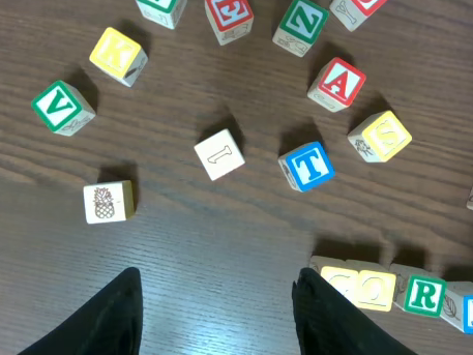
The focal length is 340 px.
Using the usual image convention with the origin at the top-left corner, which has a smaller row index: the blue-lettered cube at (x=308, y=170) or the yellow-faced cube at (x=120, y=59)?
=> the yellow-faced cube
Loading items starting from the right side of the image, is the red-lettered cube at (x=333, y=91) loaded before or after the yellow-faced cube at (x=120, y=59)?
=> before
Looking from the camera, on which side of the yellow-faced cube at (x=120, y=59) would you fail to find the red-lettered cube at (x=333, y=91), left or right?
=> left
